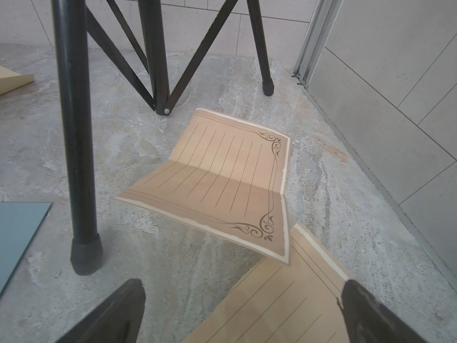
Operator: Along the gripper's pointing direction, how far is the fingertip plane from the tan sheet located at (285, 307)? Reply in plain English. (Use can't see it if it's out of view.)
Robot: The forward distance from the fingertips along the gripper's pointing direction to the tan sheet located at (285, 307) is 3.3 centimeters.
